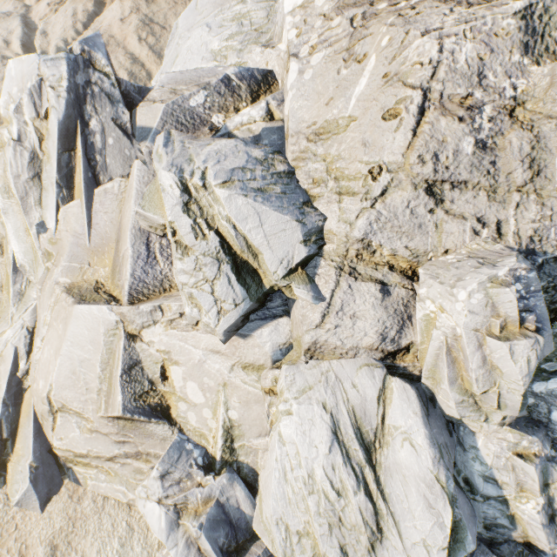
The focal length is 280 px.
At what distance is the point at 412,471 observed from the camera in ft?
22.2

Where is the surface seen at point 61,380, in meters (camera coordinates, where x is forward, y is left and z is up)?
(10.41, 8.11, -3.82)

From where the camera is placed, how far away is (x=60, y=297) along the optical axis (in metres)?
10.5

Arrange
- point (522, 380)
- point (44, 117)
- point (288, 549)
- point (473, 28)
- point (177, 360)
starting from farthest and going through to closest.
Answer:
point (44, 117), point (177, 360), point (288, 549), point (473, 28), point (522, 380)

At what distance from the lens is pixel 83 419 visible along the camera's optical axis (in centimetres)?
1039

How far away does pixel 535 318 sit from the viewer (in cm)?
602

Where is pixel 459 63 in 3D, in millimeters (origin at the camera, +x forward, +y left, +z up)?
(6668, -4345, 5136)

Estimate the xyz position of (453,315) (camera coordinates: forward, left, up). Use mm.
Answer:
(6172, -3886, -820)

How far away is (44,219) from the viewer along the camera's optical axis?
11.0 m

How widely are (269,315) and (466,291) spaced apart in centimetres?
517

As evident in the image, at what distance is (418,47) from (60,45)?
27.0 m

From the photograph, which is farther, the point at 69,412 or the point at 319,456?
the point at 69,412

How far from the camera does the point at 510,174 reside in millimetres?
6758

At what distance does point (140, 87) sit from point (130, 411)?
11.4 meters

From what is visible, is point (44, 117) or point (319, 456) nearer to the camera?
point (319, 456)

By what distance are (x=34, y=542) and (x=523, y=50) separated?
2085cm

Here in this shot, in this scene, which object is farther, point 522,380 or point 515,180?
point 515,180

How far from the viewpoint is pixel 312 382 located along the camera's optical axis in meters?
7.96

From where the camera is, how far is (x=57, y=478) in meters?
10.7

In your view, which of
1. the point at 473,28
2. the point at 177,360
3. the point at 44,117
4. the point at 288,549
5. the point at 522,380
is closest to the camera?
the point at 522,380

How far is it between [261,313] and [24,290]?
11.2m

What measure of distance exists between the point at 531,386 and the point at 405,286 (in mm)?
3863

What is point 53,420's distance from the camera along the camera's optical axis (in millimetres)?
10711
